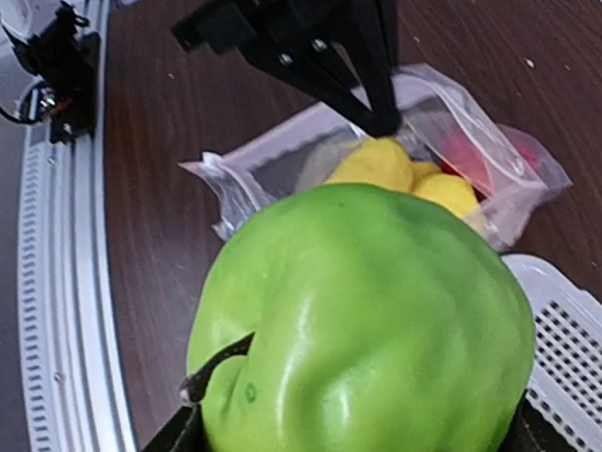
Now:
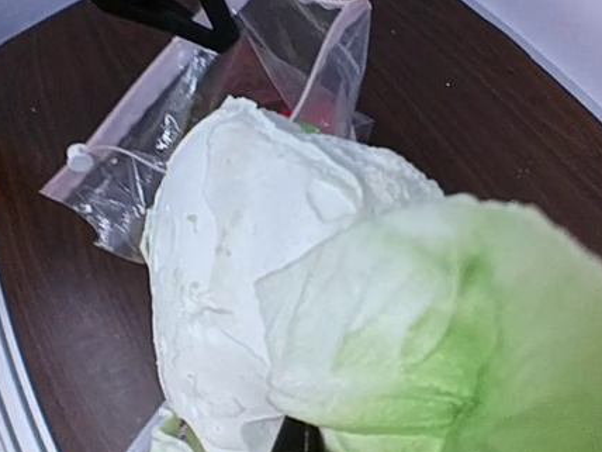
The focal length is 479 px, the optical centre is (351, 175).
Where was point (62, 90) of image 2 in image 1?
[205, 61]
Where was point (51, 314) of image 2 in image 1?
[155, 299]
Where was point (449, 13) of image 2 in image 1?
out of view
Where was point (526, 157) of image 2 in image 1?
out of view
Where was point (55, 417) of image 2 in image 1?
[138, 403]
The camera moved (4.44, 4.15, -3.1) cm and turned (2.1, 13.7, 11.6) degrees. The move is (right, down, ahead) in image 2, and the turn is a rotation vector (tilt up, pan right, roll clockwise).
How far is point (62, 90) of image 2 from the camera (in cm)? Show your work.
Same point in image 1: (205, 61)
Lens distortion: too large to triangulate
Depth: about 55.8 cm
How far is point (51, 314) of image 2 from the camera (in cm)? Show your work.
Same point in image 1: (155, 299)
Lens distortion: too large to triangulate
Depth: about 40.2 cm
